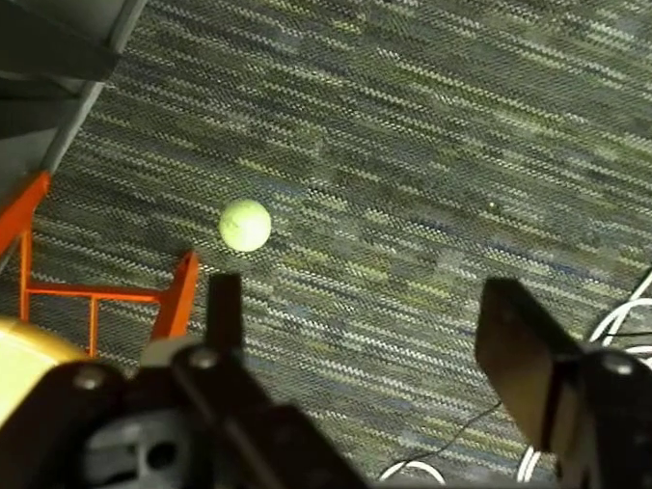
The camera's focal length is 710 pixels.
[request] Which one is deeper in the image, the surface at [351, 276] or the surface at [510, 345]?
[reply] the surface at [351, 276]
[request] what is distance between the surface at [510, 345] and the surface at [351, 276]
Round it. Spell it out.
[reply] one hundred eight centimetres
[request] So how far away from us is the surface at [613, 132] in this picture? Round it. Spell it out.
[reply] one hundred twenty-three centimetres
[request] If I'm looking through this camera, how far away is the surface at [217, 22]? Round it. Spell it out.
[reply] one hundred ten centimetres
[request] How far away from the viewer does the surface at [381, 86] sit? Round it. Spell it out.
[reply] one hundred seventeen centimetres
